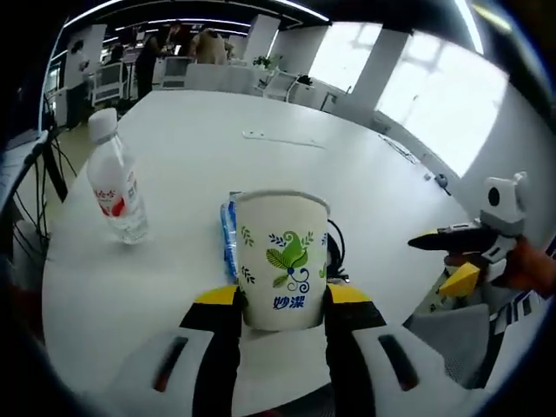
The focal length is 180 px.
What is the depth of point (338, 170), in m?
0.534
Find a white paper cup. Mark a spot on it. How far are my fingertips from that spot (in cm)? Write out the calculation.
Where the fingertips would meet: at (280, 277), depth ≈ 12.4 cm
White paper cup: at (282, 223), depth ≈ 9.9 cm
Forward = object depth - fingertip depth = 9.9 - 12.4 = -2.5 cm
Right of the fingertips ≈ 0.2 cm
Down from the fingertips ≈ -4.1 cm
Distance = sqrt(forward^2 + right^2 + down^2) = sqrt((-2.5)^2 + 0.2^2 + (-4.1)^2) = 4.8 cm
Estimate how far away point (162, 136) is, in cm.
38.6
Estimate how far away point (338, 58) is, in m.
2.838
